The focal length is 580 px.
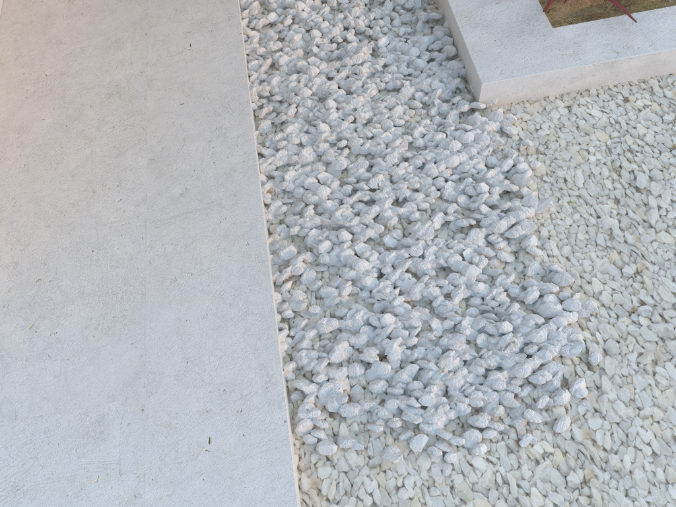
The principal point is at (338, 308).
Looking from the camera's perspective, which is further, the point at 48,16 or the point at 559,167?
the point at 48,16

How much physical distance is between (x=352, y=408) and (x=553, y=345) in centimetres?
60

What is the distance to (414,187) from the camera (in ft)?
6.49

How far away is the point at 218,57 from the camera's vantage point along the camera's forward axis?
2.36m

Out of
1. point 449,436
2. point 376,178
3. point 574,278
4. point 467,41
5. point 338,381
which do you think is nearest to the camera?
point 449,436

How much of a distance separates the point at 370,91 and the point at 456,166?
19.0 inches

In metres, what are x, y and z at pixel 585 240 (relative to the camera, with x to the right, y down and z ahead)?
(0.79, -0.22, 1.85)

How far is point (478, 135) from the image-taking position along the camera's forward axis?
2046 millimetres

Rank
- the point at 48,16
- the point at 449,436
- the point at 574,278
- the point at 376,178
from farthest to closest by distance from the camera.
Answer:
the point at 48,16 > the point at 376,178 > the point at 574,278 > the point at 449,436

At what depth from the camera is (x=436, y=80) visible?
2178mm

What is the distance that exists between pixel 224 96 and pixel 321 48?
1.51ft

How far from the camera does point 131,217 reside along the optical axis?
6.55 feet

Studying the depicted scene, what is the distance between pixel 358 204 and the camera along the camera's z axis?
196 centimetres

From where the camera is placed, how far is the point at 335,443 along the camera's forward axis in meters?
1.61

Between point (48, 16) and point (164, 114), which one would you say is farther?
point (48, 16)

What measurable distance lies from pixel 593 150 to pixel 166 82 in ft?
5.34

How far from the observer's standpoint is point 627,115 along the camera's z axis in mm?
2078

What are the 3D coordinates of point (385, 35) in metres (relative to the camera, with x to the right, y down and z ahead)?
(0.20, -1.13, 2.41)

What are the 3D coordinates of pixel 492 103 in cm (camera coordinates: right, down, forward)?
(57, -75, 214)

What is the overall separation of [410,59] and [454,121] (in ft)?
1.13

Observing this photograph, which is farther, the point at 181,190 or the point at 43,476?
the point at 181,190

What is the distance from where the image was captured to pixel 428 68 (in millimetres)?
2249

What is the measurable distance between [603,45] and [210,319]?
169 cm
